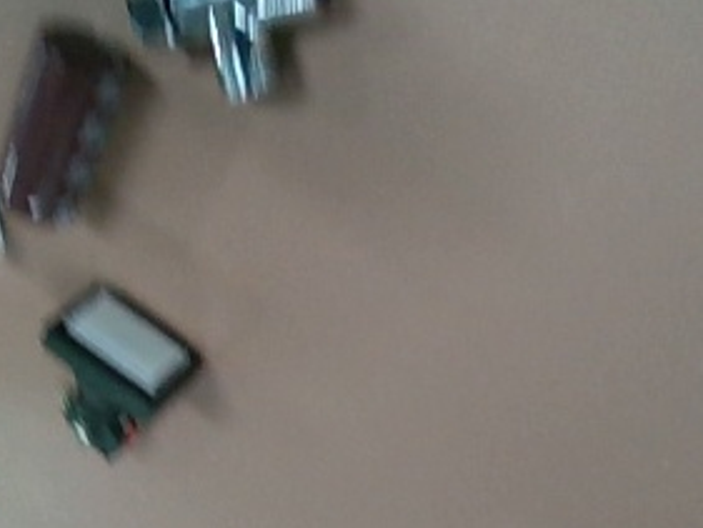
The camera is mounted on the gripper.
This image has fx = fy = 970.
Query: From where this photo was taken, how far away is the point at (361, 296)?
A) 164 mm
B) 84 mm
C) 627 mm
D) 321 mm
Result: D) 321 mm
Query: What's the camera depth reading for the point at (256, 188)?
A) 148 mm
B) 322 mm
Result: B) 322 mm
Query: What's the z-distance of the point at (158, 108) from the camera?
A) 723 mm
B) 1077 mm
C) 485 mm
D) 325 mm
Result: D) 325 mm
Query: How far is the point at (584, 216) located from the point at (256, 188)?
A) 69 mm
B) 104 mm
Result: B) 104 mm
Query: Not the pixel distance, the real one: how far is the point at (313, 226) from the point at (158, 108)?
A) 108 mm
B) 304 mm
C) 64 mm
D) 181 mm
Result: C) 64 mm
Query: How far into the scene is the point at (584, 216), counting from the camera?
A) 449 mm
B) 285 mm
Result: B) 285 mm
Query: Where along the depth axis is the point at (481, 171), counting from the camera?
A) 292 mm
B) 2632 mm
C) 608 mm
D) 1265 mm
Result: A) 292 mm
Query: I need to know if the point at (313, 226) is closer than 600 mm to the camera.
A) No
B) Yes
Result: B) Yes
